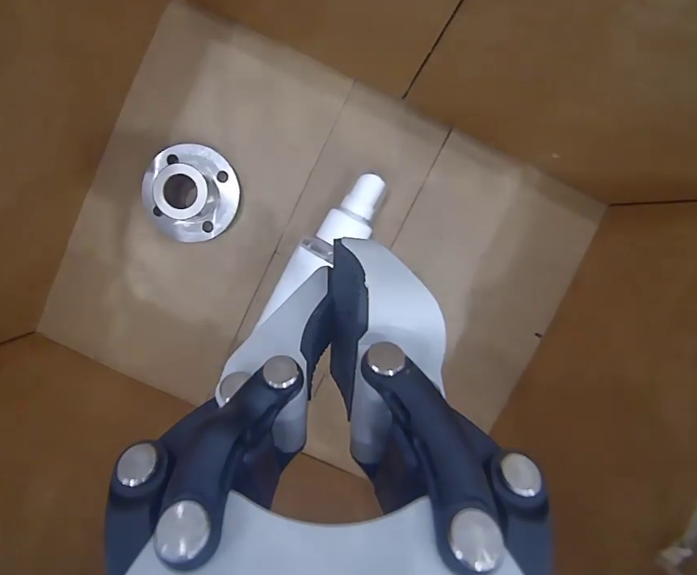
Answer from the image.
What's the straight distance from pixel 479,370 over to the white spray bottle at pixel 355,202, in mm?
Answer:
131 millimeters
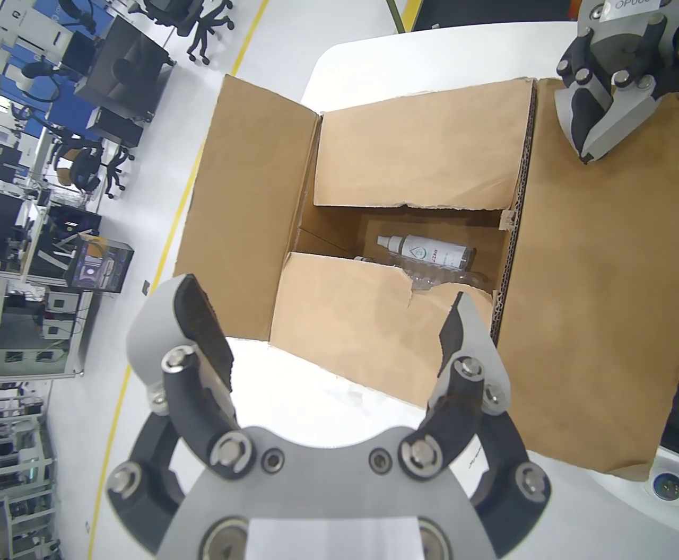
What's the straight distance from the white spray bottle at pixel 425,254 over to pixel 148,88, in mm?
Answer:
3690 millimeters
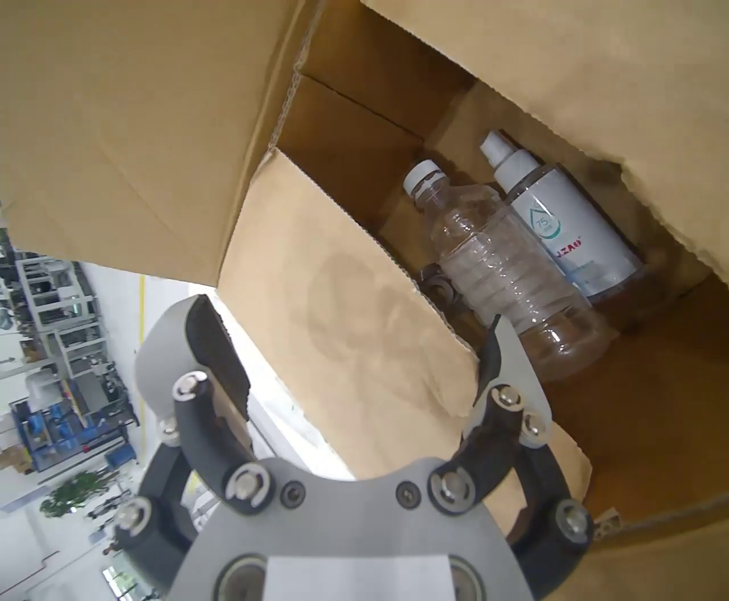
What's the straight distance from pixel 463,354 over to pixel 245,46, in mm?
Answer:
180 millimeters
